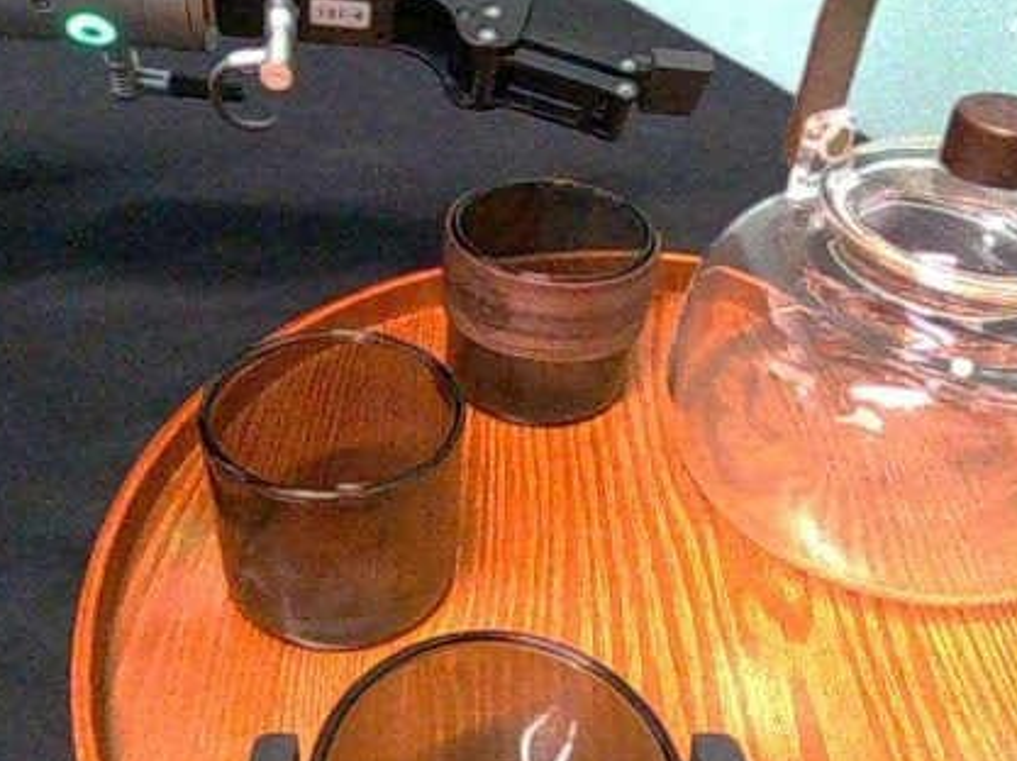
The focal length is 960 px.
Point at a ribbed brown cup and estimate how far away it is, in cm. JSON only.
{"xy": [557, 337], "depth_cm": 30.7}
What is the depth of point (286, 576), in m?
0.244
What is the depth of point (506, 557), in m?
0.287
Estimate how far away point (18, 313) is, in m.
0.381
